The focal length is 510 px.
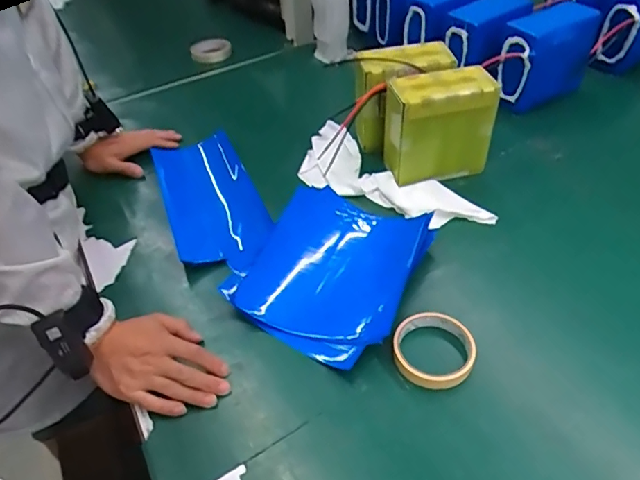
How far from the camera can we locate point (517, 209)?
0.72 m

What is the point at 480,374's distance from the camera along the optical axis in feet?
1.82

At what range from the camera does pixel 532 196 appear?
73.8cm

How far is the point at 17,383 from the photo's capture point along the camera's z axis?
611mm

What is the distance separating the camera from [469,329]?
592 mm

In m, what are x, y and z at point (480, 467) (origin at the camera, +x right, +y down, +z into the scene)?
(0.151, 0.213, 0.488)

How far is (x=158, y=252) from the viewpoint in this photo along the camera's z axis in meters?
0.70

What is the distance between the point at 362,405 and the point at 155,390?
0.22 metres

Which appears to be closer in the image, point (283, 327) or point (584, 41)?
point (283, 327)

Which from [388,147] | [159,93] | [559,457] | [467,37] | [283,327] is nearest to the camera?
[559,457]

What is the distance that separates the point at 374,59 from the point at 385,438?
0.52 m

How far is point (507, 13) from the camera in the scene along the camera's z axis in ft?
2.84

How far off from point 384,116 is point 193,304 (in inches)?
15.67

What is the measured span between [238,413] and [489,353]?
281mm

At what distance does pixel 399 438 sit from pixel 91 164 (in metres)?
0.65

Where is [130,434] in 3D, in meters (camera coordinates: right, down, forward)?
(-0.356, 0.366, 0.942)

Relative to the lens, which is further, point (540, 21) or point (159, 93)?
point (159, 93)

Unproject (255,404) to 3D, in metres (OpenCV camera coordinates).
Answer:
(-0.068, 0.174, 0.536)

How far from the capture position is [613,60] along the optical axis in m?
0.94

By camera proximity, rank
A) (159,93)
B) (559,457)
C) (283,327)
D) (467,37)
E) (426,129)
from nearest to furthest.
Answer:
(559,457), (283,327), (426,129), (467,37), (159,93)

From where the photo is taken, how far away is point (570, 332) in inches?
23.35

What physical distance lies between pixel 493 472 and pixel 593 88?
0.73 meters
